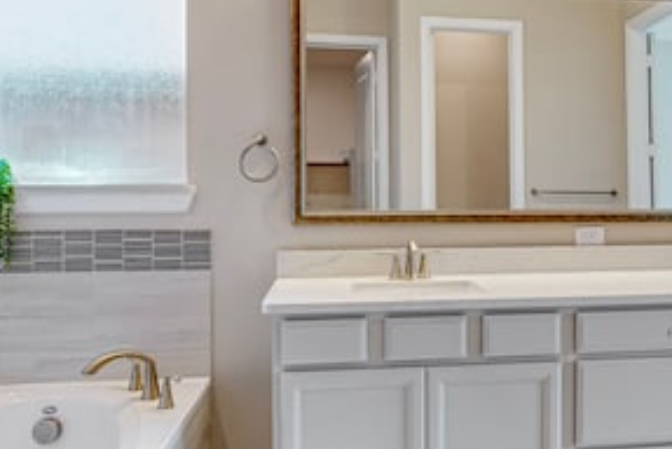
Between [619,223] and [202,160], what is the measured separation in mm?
1630

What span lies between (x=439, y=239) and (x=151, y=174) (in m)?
1.12

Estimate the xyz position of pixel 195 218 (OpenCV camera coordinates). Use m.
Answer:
(-0.51, -0.03, 2.38)

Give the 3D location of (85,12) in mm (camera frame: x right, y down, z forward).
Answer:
(-925, -789, 2361)

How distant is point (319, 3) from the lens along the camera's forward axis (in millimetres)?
2337

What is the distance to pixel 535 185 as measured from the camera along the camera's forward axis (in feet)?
8.10

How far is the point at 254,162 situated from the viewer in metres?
2.38

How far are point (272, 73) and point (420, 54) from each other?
0.56m

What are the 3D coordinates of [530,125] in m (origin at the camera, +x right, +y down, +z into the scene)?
(0.75, -0.39, 2.45)

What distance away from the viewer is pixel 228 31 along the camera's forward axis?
234cm

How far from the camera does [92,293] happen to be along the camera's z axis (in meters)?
2.35

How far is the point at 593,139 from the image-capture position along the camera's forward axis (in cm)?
248

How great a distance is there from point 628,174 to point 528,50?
24.8 inches

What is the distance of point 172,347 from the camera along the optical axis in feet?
7.82

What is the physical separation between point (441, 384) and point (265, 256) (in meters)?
0.83

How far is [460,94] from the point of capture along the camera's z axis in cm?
241

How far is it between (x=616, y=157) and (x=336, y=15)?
4.02 ft

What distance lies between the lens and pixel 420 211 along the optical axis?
241 cm
